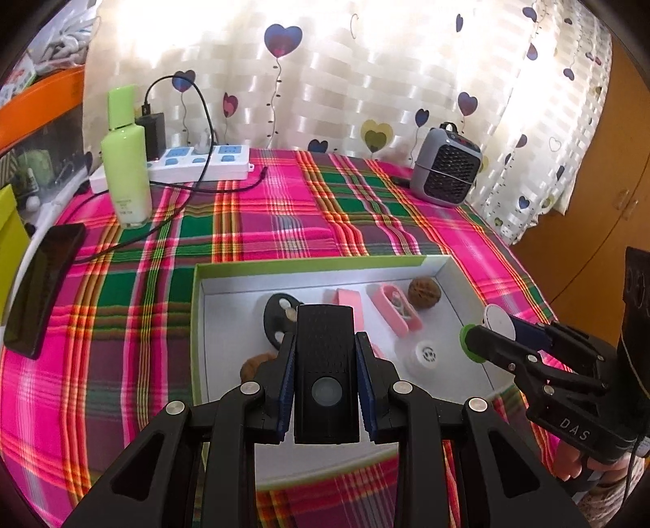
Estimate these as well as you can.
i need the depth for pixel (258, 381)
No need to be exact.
3 inches
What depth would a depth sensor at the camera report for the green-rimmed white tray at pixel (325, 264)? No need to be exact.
8 inches
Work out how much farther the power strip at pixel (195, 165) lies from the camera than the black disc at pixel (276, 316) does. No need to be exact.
4 inches
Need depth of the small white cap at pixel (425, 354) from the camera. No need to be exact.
7 inches
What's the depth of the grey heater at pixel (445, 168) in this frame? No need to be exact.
14 inches
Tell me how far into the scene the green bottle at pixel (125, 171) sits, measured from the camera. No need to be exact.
7 inches
